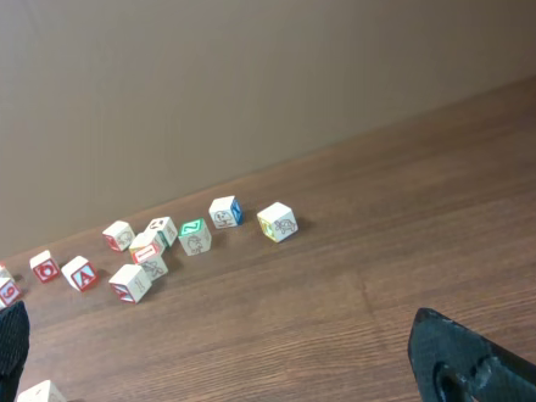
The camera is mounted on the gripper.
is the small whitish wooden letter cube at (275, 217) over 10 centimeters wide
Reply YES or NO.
NO.
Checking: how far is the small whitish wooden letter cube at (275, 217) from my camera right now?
44.4 centimeters.
